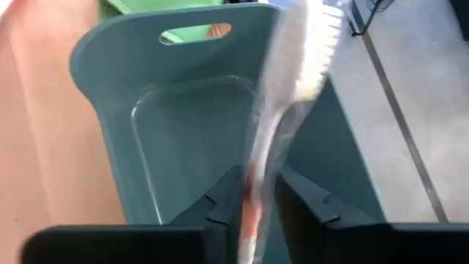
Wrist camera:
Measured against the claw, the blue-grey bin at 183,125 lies left.
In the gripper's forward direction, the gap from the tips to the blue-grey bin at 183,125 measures 8.7 cm.
